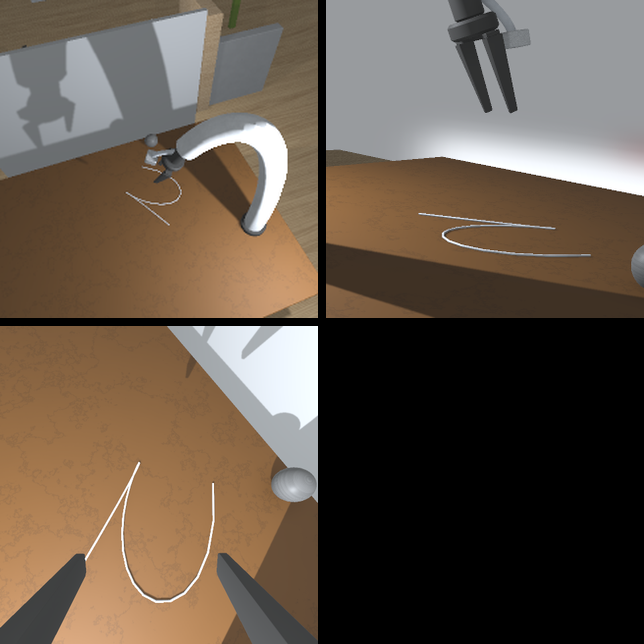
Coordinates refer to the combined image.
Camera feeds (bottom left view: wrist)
What is the distance between the camera and the ball near [293, 484]?
[A] 10.3 inches [B] 19.9 inches [C] 5.3 inches
A
Tell me the distance from the viewpoint to pixel [26, 416].
[A] 22.1 inches [B] 2.8 inches [C] 5.6 inches [D] 11.1 inches
D
At what distance from the camera does pixel [70, 409] appear?
[A] 5.3 inches [B] 17.4 inches [C] 11.7 inches [D] 7.9 inches
C
